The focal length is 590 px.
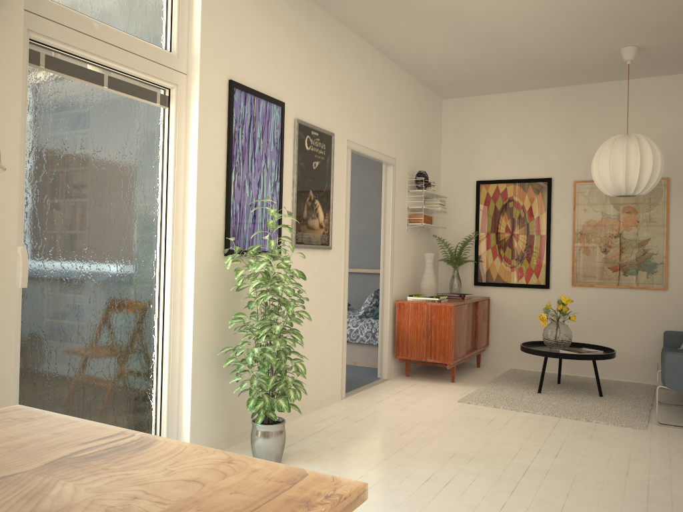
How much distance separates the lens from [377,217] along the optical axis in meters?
6.96

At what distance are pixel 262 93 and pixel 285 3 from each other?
0.70 m

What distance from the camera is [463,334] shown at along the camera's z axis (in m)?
5.48

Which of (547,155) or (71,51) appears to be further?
(547,155)

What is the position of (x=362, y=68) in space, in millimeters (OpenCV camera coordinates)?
(172, -1501, 4840)

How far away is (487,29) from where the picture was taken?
4.57 metres

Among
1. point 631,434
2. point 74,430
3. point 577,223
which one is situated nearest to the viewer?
point 74,430

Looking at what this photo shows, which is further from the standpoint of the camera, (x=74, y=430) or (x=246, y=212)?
(x=246, y=212)

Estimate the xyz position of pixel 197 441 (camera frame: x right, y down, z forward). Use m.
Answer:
(-0.77, 1.02, 3.18)

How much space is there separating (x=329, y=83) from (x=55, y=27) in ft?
7.24

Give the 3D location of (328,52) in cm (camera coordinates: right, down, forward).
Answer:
(-10, -146, 434)

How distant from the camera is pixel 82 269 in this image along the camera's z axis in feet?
8.74

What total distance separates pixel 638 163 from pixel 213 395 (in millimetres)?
3634

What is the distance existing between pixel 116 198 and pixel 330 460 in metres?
1.78

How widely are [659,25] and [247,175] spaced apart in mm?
3311

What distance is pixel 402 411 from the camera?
14.2 feet

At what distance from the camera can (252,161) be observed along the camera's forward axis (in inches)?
139

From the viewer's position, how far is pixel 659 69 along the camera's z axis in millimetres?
5411

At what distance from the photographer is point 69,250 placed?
8.54 ft

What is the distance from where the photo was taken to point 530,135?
242 inches

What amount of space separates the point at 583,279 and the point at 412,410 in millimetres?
2579

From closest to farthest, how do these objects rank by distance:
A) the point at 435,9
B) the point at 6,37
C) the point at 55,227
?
the point at 6,37 < the point at 55,227 < the point at 435,9
